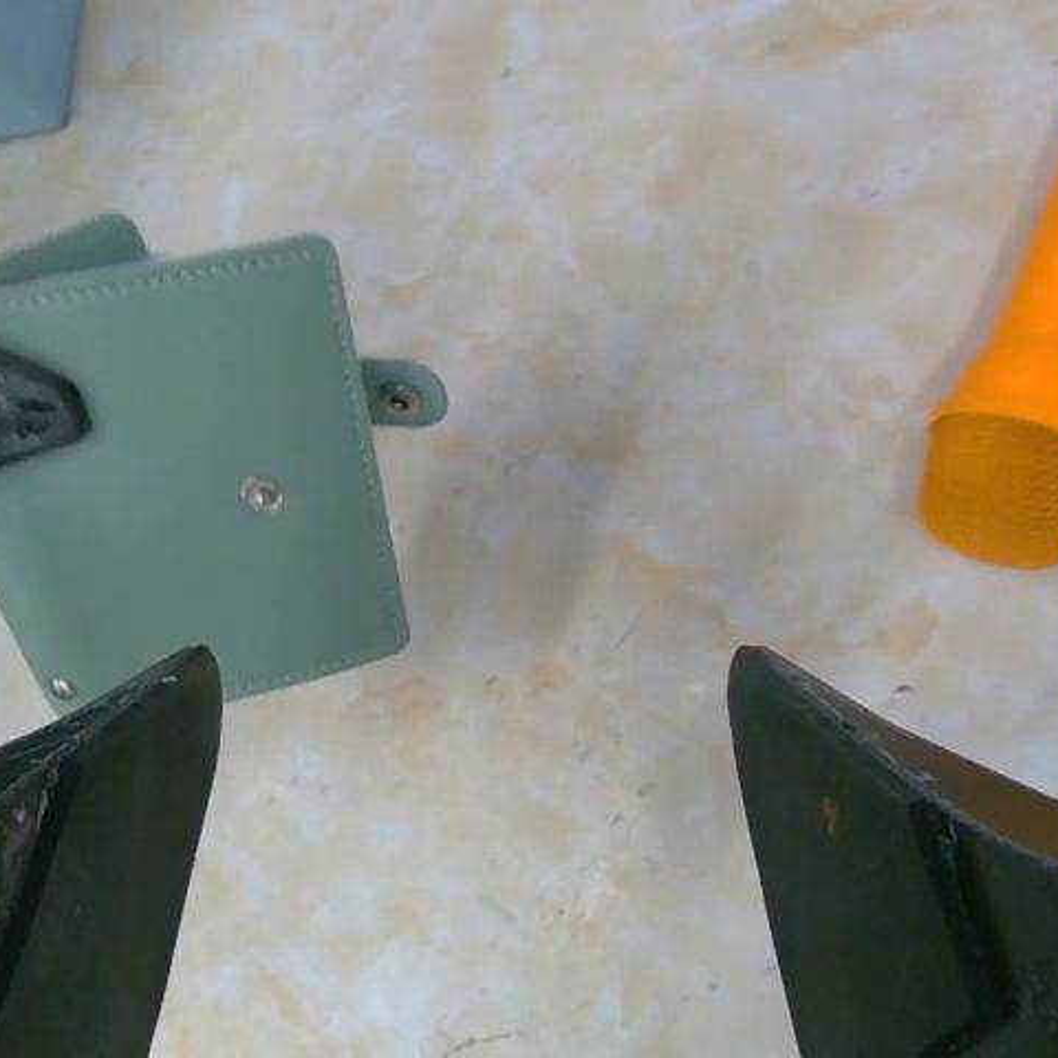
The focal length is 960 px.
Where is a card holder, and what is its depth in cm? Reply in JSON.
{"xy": [192, 472], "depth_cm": 20.2}
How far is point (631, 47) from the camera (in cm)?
34.8
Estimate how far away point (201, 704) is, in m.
0.14
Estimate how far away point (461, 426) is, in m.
0.34
